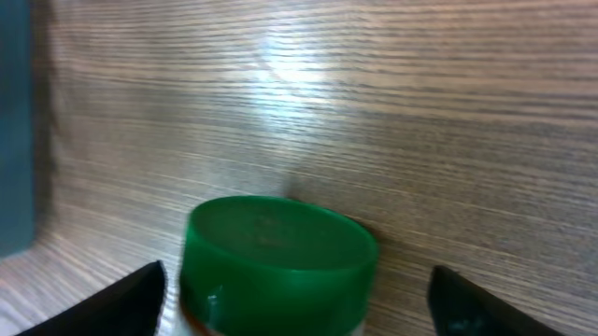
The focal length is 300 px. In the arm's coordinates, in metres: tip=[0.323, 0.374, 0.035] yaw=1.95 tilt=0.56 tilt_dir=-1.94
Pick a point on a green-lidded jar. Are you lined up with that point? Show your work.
Green-lidded jar: pixel (281, 257)
Going straight down, the gripper lands at: (295, 278)
Gap right in the image ≈ -0.002 m
Gap up in the image ≈ 0.008 m
Image right, in the arm's axes = (cos(yaw), sin(yaw)) = (cos(1.95), sin(1.95)) = (-0.370, 0.929)
Image up, in the arm's axes = (-sin(yaw), cos(yaw)) = (-0.929, -0.370)
Move = gap right * image right + gap up * image up = -0.002 * (-0.370, 0.929) + 0.008 * (-0.929, -0.370) = (-0.007, -0.005) m
Target = tip + move = (0.323, 0.374) + (-0.007, -0.005) = (0.316, 0.369) m
Distance to move = sqrt((-0.007)^2 + (-0.005)^2) = 0.009 m
Lined up (within 0.02 m)? 0.009 < 0.02, so yes
